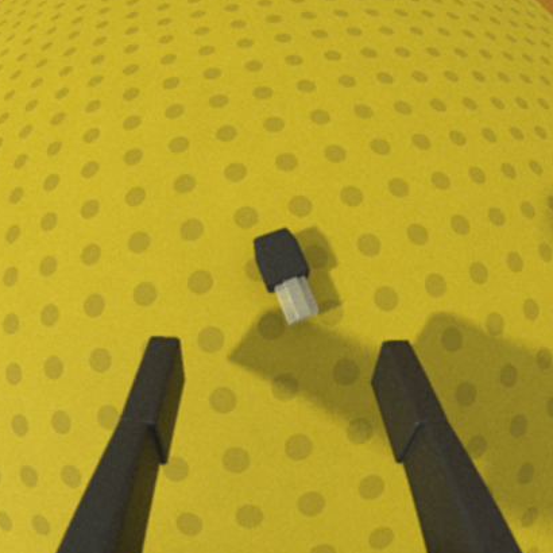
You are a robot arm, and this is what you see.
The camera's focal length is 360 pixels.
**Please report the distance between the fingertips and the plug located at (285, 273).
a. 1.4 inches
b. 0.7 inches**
a. 1.4 inches

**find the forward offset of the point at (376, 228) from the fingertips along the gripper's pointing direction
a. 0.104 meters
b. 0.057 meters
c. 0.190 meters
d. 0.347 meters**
b. 0.057 meters

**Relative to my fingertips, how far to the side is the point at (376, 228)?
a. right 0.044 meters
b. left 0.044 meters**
a. right 0.044 meters

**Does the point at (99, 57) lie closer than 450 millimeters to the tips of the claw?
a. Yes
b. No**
a. Yes

